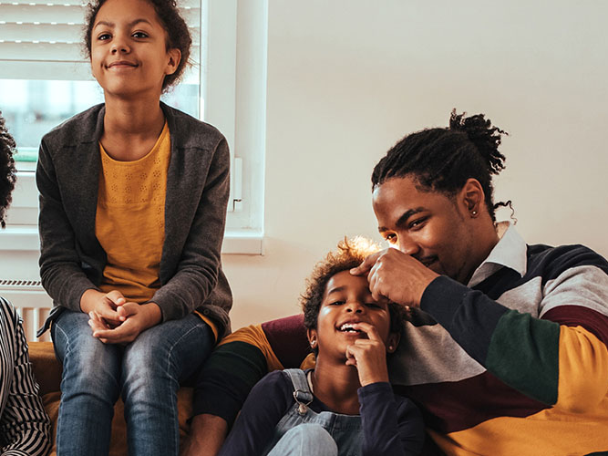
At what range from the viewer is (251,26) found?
2460 millimetres

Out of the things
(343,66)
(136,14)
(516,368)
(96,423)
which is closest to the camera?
(516,368)

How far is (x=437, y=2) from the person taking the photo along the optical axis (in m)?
2.35

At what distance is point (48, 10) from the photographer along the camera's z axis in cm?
242

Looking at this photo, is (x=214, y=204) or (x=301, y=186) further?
(x=301, y=186)

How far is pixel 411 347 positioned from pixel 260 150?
106cm

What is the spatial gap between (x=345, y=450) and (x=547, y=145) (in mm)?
1285

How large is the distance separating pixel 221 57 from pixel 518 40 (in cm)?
91

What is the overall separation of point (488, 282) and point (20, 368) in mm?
973

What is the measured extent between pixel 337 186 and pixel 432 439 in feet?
3.13

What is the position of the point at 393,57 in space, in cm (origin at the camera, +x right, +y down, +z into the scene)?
(27, -51, 235)

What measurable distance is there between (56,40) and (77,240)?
0.94 m

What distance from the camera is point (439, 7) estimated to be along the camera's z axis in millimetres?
2351

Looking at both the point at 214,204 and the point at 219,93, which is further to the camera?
the point at 219,93

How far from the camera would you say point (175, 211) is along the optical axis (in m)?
1.75

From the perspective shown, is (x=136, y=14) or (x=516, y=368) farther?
(x=136, y=14)

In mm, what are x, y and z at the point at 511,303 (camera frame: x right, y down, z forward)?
(372, 136, 1422)

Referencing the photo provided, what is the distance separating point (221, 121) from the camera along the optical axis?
97.2 inches

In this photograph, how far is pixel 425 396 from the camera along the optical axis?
1.59 m

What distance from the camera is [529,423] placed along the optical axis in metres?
1.41

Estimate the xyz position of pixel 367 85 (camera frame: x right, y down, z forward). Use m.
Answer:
(0.19, -0.43, 2.35)

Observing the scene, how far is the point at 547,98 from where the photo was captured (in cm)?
240

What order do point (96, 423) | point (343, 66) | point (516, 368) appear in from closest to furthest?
1. point (516, 368)
2. point (96, 423)
3. point (343, 66)
